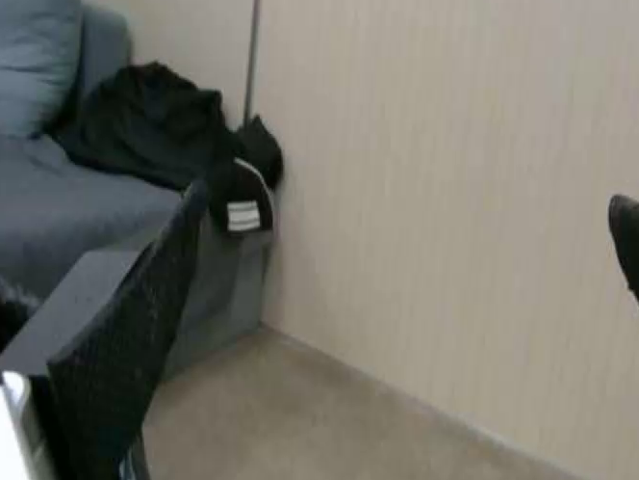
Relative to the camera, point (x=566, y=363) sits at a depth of 847 mm.
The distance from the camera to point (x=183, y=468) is 785 mm.
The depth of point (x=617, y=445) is 812 mm.
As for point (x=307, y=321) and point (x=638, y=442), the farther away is point (x=307, y=321).
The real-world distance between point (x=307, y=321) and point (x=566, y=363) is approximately 579 mm.
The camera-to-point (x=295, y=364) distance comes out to 1089 mm.
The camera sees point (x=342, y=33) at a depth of 1029 mm.
